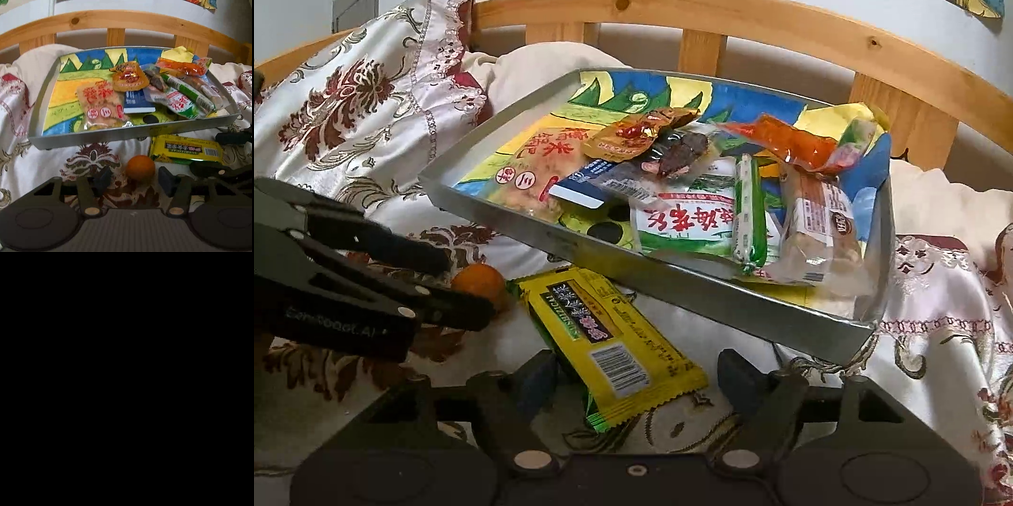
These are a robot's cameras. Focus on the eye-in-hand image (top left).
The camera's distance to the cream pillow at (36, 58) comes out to 27.9 cm.
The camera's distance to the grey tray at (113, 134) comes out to 18.8 cm.
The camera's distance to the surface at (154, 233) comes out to 4.2 cm.
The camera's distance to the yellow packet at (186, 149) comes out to 18.0 cm.
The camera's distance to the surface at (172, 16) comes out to 29.6 cm.
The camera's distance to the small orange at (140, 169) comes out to 15.7 cm.
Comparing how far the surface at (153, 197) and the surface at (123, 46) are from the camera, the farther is the surface at (123, 46).
